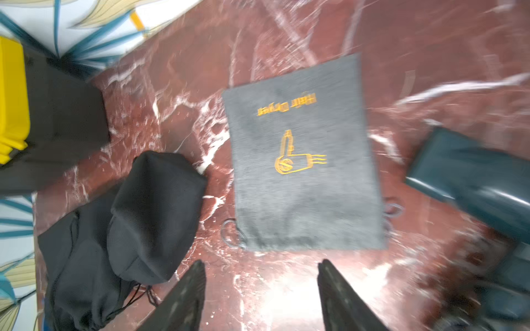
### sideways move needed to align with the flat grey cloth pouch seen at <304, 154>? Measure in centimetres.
6.4 cm to the right

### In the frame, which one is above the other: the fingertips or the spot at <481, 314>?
The fingertips

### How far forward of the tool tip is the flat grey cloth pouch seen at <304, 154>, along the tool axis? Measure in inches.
Roughly 7.6 in

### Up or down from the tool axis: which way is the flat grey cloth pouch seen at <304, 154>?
Down

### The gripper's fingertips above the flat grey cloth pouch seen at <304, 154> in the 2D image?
No

